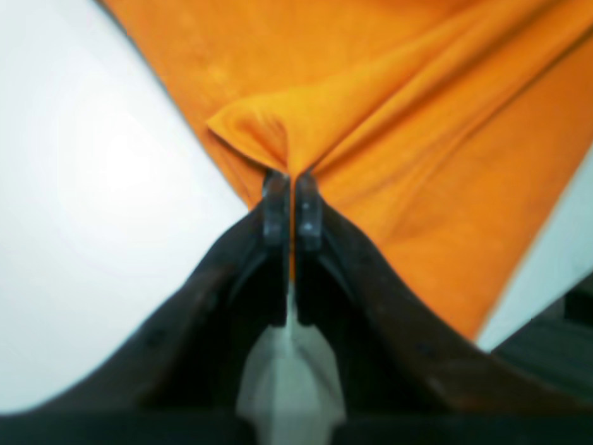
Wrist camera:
Please tell me the depth of the spot at pixel <504, 285> as seen from the camera. Answer in inches.
=> 6.5
Roughly how much farther back than the spot at pixel <10, 141> is the spot at pixel <525, 56>? Answer in inches.
=> 2.5
Has the spot at pixel <16, 236> got more than 2 inches of space between it and the camera?
=> Yes
Compared with the spot at pixel <308, 33>, is the spot at pixel <62, 315> farther from the camera?
=> No
Estimate the camera's range to the spot at pixel <262, 36>. Answer in inches.
=> 5.5
